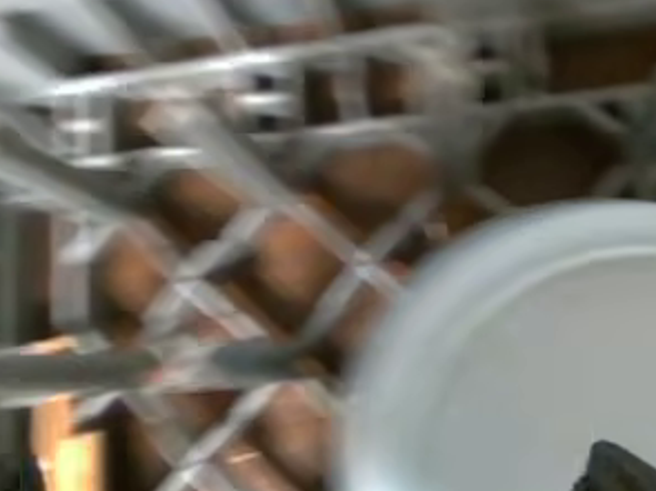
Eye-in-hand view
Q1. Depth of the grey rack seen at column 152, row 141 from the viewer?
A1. Around 0.241 m.

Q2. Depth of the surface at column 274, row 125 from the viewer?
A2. Around 0.232 m.

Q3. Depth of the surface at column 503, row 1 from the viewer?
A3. Around 0.207 m.

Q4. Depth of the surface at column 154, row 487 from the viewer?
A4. Around 0.223 m.

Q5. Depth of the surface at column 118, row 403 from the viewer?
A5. Around 0.226 m.

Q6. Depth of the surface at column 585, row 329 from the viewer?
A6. Around 0.123 m.

